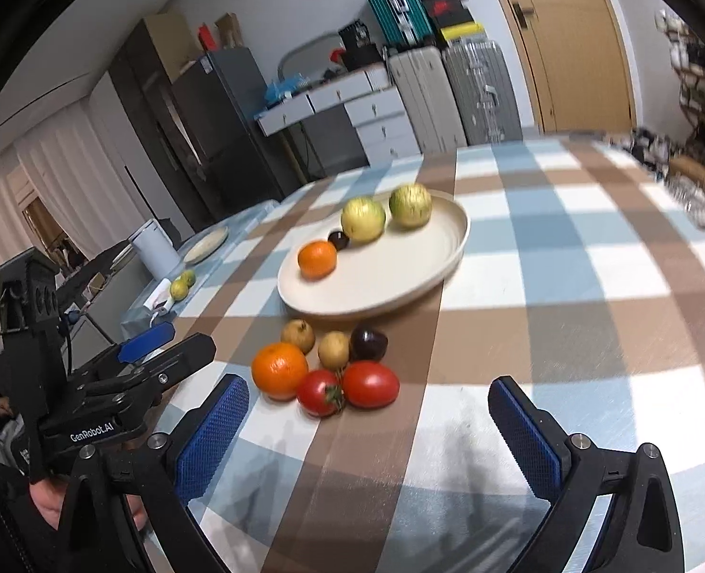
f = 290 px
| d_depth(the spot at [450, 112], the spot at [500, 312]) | 1.301 m |
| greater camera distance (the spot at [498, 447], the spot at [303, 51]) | the spot at [303, 51] |
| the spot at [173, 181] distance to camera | 2.744 m |
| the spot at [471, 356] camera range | 0.179 m |
